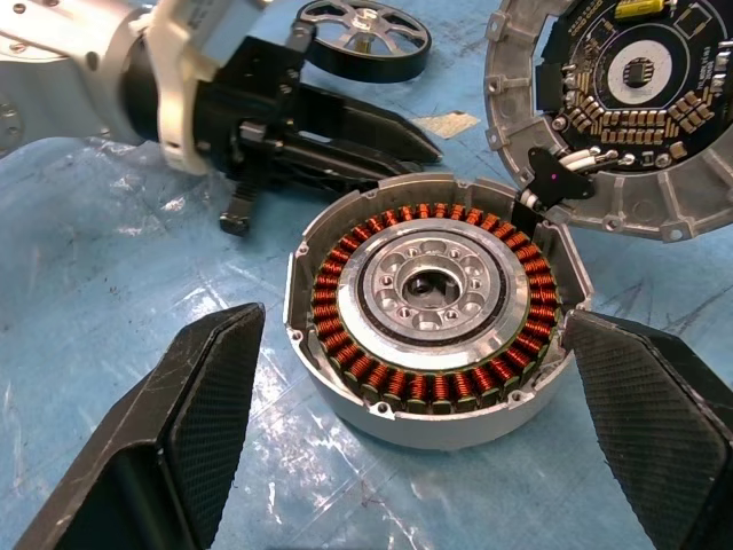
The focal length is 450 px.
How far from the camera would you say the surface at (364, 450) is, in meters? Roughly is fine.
About 0.14 m
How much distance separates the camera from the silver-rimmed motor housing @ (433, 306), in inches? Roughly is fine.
About 6 in
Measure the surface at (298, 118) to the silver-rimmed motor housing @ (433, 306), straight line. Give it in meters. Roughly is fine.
About 0.13 m
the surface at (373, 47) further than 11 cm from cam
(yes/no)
Yes
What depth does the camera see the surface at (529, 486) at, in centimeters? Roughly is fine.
About 13 cm
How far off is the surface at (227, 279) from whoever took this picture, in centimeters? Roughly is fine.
About 20 cm
